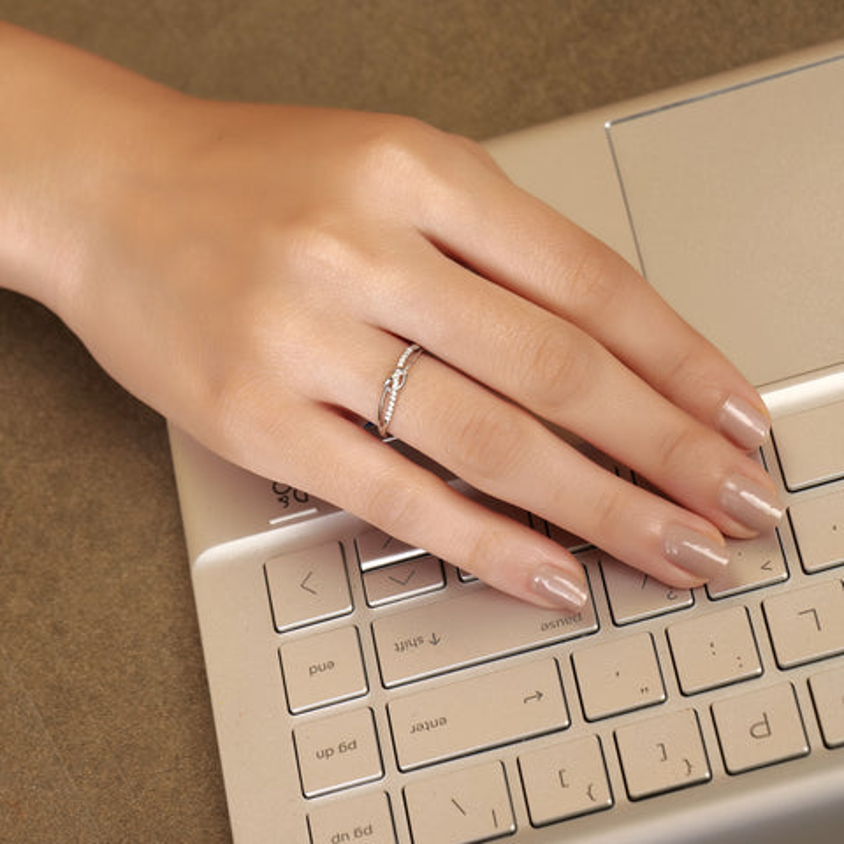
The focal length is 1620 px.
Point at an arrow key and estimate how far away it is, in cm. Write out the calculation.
Position in the image: (308, 586)
Opposite edges: (273, 612), (343, 560)
Span in the image = sqrt((343 - 273)**2 + (612 - 560)**2) = 87 px
Actual span ~ 1.7 cm
Distance from the camera = focal length * actual span / span in the image = 1620 * 1.7 / 87 = 31.7 cm
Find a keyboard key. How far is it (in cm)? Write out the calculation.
Position in the image: (468, 633)
Opposite edges: (377, 647), (593, 612)
Span in the image = sqrt((593 - 377)**2 + (647 - 612)**2) = 219 px
Actual span ~ 4.1 cm
Distance from the camera = focal length * actual span / span in the image = 1620 * 4.1 / 219 = 30.3 cm
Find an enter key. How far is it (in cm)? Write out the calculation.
Position in the image: (477, 714)
Opposite edges: (394, 737), (561, 690)
Span in the image = sqrt((561 - 394)**2 + (737 - 690)**2) = 173 px
Actual span ~ 3.2 cm
Distance from the camera = focal length * actual span / span in the image = 1620 * 3.2 / 173 = 30.0 cm
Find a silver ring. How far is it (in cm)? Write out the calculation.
Position in the image: (394, 387)
Opposite edges: (378, 435), (414, 343)
Span in the image = sqrt((414 - 378)**2 + (435 - 343)**2) = 99 px
Actual span ~ 1.9 cm
Distance from the camera = focal length * actual span / span in the image = 1620 * 1.9 / 99 = 31.1 cm
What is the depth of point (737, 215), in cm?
31.8
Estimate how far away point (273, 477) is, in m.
0.31
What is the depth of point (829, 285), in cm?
31.0
